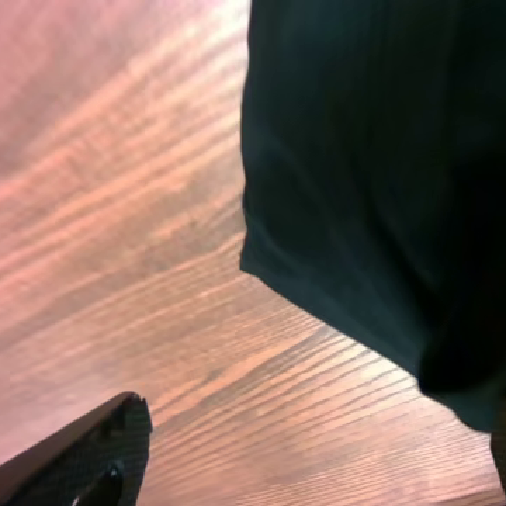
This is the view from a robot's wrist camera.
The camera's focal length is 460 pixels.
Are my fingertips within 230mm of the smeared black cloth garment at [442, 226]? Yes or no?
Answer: Yes.
